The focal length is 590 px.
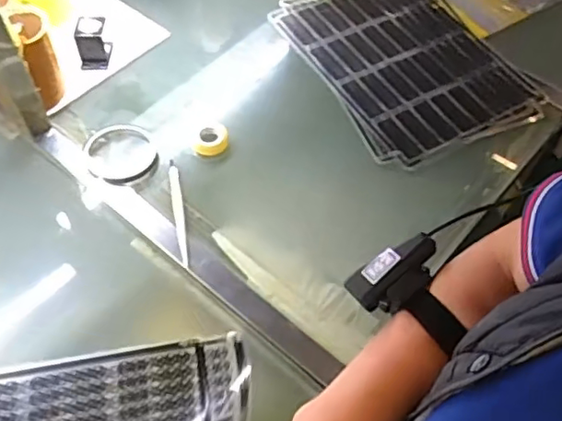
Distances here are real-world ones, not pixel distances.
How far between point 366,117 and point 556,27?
16.00 inches

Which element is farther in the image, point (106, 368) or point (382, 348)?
point (106, 368)

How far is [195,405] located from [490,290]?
11.75 inches

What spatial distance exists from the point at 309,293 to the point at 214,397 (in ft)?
0.484

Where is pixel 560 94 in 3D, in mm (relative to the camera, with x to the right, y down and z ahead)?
(391, -162, 806)

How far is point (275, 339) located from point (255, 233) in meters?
0.129

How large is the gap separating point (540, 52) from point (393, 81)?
0.297 metres

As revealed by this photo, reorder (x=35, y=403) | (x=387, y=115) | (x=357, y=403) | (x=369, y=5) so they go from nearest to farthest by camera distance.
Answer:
(x=357, y=403) → (x=35, y=403) → (x=387, y=115) → (x=369, y=5)

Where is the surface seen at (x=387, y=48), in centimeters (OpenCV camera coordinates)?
(15.6, -23.7, 85.3)

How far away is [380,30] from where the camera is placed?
34.41 inches

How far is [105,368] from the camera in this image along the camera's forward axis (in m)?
0.567

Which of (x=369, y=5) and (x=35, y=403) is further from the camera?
(x=369, y=5)

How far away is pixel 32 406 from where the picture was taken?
1.794ft

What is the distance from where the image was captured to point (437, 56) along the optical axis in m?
0.847

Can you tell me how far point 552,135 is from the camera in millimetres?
778

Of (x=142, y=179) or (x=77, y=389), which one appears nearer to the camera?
(x=77, y=389)

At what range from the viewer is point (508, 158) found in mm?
751

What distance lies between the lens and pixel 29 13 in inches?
28.21

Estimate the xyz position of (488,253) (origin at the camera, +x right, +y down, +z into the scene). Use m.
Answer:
(0.144, 0.030, 0.401)

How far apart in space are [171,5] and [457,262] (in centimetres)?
72.6

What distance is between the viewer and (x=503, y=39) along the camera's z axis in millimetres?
895

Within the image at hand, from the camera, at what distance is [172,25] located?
972mm

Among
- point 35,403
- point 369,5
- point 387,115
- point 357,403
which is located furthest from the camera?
point 369,5
